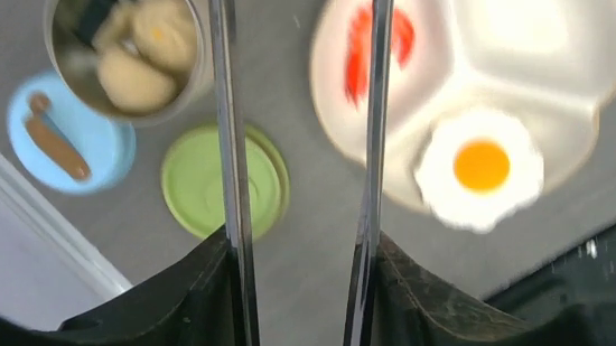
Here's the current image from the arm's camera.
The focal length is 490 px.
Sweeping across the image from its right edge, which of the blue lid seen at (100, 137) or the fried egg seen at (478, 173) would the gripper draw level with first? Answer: the fried egg
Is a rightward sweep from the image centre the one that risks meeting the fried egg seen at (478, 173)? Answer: yes
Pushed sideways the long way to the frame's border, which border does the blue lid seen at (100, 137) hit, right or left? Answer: right
